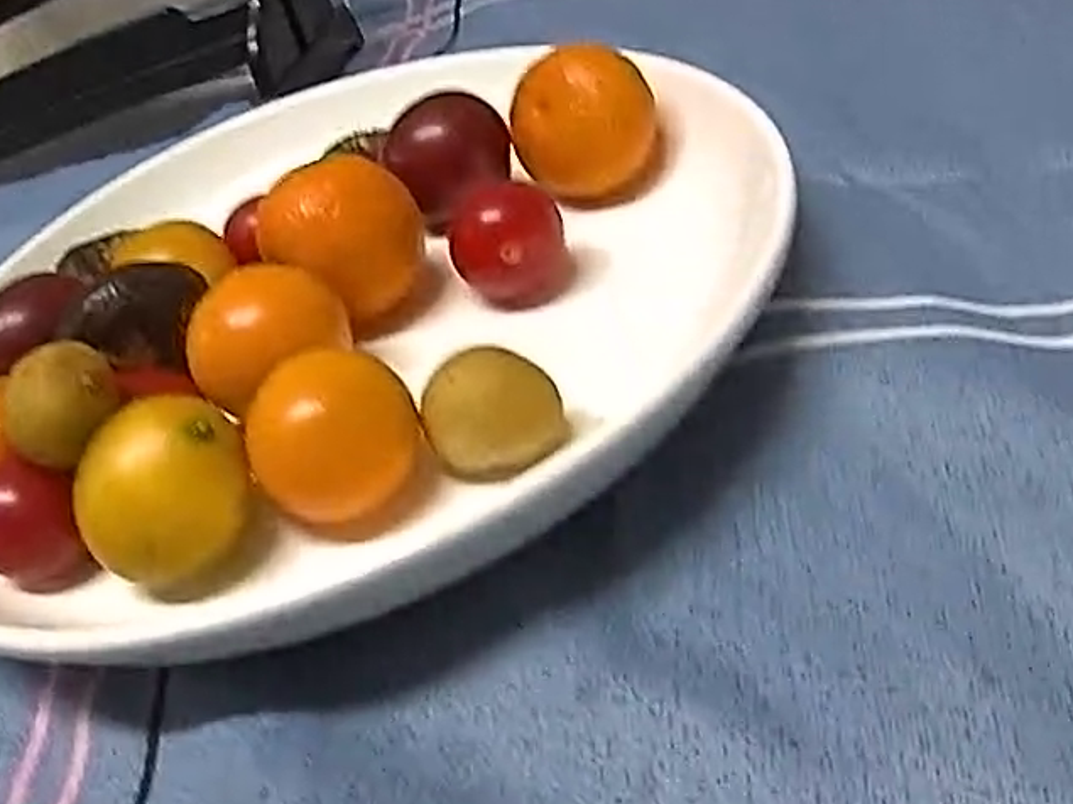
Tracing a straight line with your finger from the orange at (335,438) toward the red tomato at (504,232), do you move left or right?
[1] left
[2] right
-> [2]
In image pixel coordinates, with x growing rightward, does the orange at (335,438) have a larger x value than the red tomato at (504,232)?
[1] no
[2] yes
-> [1]
